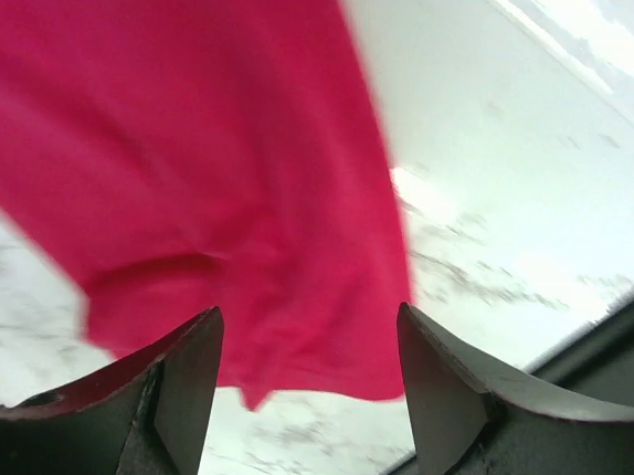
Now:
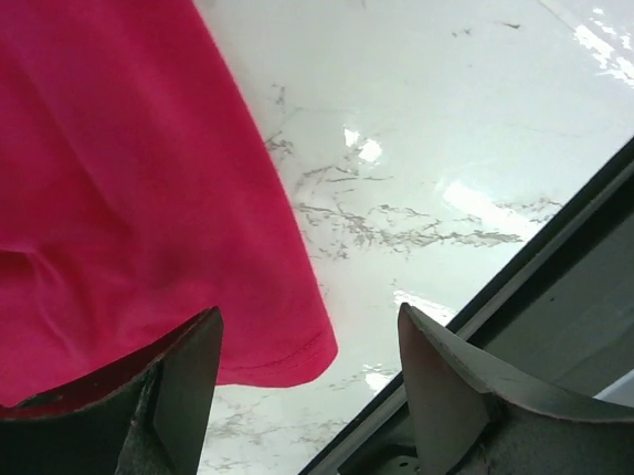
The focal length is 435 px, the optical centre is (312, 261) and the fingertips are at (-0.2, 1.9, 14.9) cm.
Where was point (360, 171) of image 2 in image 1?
[466, 232]
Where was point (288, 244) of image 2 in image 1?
[400, 282]
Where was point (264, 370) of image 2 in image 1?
[359, 382]
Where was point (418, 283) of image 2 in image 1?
[499, 332]
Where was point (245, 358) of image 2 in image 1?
[348, 369]
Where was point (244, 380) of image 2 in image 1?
[339, 389]
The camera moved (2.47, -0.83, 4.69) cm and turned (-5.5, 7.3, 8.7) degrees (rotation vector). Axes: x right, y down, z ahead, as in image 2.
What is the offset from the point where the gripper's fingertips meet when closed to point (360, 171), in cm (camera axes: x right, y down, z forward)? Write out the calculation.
In image 1: (466, 232)
Lens distortion: small
Corrected for the turn = (466, 232) rotated by (5.5, -7.3, -8.7) degrees = (399, 173)
Disparity in x = 399 − 360 = 39 px
Pixels from centre = 399 − 312 = 87 px
Depth = (focal length × move right − pixels from centre × move ahead) ÷ disparity = (435 × 2.47 − 87 × 4.69) ÷ 39 = (1074.45 − 408.03) ÷ 39 = 666.42 ÷ 39 = 17.1 cm
Right of the camera = (x − centre x) × depth ÷ focal length = (360 − 312) × 17.1 ÷ 435 = 1.9 cm
Down from the camera = (y − centre y) × depth ÷ focal length = (171 − 261) × 17.1 ÷ 435 = -3.5 cm
Offset = (right, down, depth) − fingertips = (1.9, -3.5, 17.1) − (-0.2, 1.9, 14.9) = (2.1, -5.4, 2.2) cm
Is that point where the fingertips would close? no
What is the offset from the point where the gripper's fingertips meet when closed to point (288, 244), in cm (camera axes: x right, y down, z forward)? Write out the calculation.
In image 1: (400, 282)
Lens distortion: small
Corrected for the turn = (400, 282) rotated by (5.5, -7.3, -8.7) degrees = (343, 231)
Disparity in x = 343 − 288 = 55 px
Pixels from centre = 343 − 312 = 31 px
Depth = (focal length × move right − pixels from centre × move ahead) ÷ disparity = (435 × 2.47 − 31 × 4.69) ÷ 55 = (1074.45 − 145.39) ÷ 55 = 929.06 ÷ 55 = 16.9 cm
Right of the camera = (x − centre x) × depth ÷ focal length = (288 − 312) × 16.9 ÷ 435 = -0.9 cm
Down from the camera = (y − centre y) × depth ÷ focal length = (244 − 261) × 16.9 ÷ 435 = -0.7 cm
Offset = (right, down, depth) − fingertips = (-0.9, -0.7, 16.9) − (-0.2, 1.9, 14.9) = (-0.7, -2.6, 2.0) cm
Is that point where the fingertips would close? no
